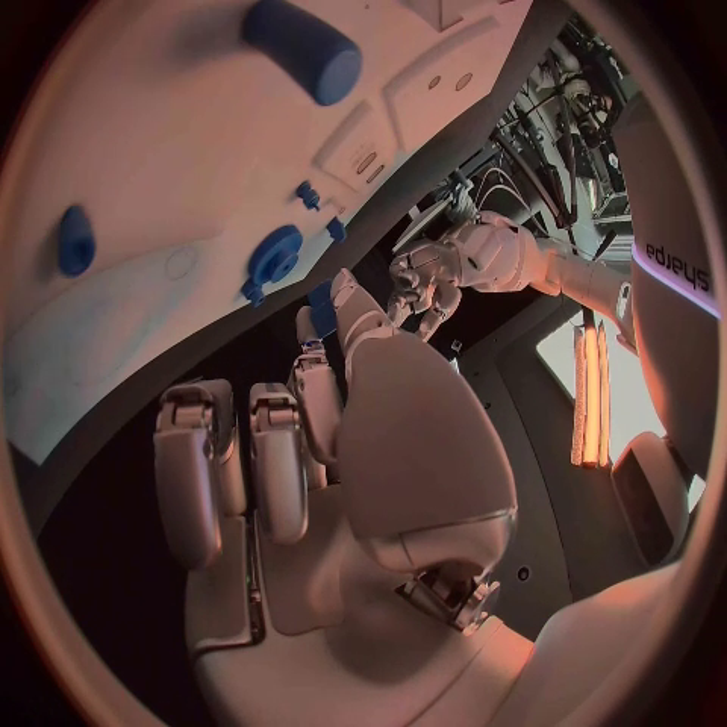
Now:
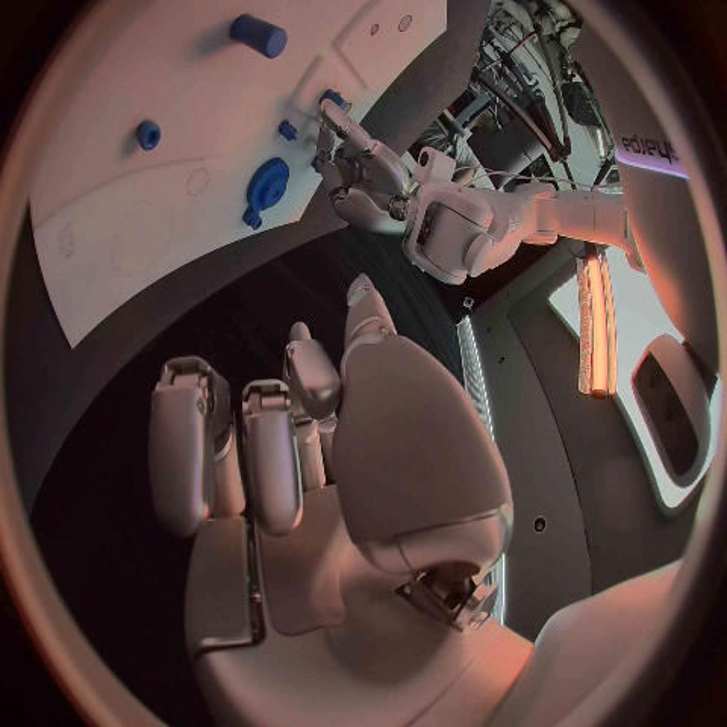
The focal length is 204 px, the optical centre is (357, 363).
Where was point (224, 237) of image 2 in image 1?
[217, 312]
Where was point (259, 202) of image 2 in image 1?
[263, 275]
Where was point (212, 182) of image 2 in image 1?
[202, 260]
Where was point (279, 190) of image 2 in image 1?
[289, 263]
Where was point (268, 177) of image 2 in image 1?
[278, 249]
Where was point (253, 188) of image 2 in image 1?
[257, 260]
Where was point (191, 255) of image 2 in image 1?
[175, 339]
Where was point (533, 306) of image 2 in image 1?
[522, 355]
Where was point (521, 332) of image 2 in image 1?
[509, 379]
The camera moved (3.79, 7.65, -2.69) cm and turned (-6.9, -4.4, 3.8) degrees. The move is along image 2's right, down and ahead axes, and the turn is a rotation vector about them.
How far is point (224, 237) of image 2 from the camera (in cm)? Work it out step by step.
In image 1: (217, 312)
Lens distortion: too large to triangulate
Depth ~ 21.3 cm
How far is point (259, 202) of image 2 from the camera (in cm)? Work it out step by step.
In image 1: (263, 275)
Lens distortion: too large to triangulate
Depth ~ 20.4 cm
